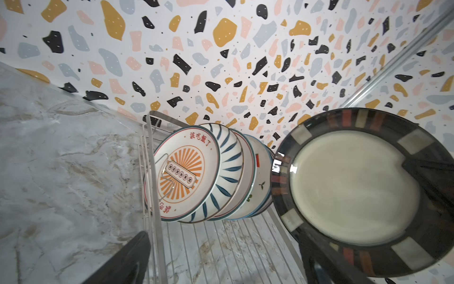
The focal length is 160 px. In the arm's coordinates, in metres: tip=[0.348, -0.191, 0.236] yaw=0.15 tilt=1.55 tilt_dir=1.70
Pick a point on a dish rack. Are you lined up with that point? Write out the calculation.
Dish rack: pixel (245, 250)
Going straight down, the gripper lands: below the image
Offset right in the image ≈ 0.253 m
Offset up in the image ≈ 0.193 m
Image right, in the arm's axes = (cos(yaw), sin(yaw)) = (cos(0.15), sin(0.15)) = (0.989, 0.149)
Image up, in the arm's axes = (-sin(yaw), cos(yaw)) = (-0.149, 0.989)
Move = offset right * image right + offset up * image up = 0.253 * (0.989, 0.149) + 0.193 * (-0.149, 0.989) = (0.221, 0.229) m
New position = tip + move = (0.348, -0.191) + (0.221, 0.229) = (0.569, 0.038) m
Length of the move = sqrt(0.221^2 + 0.229^2) = 0.318 m
Lined up (within 0.02 m)? 0.318 >= 0.02, so no
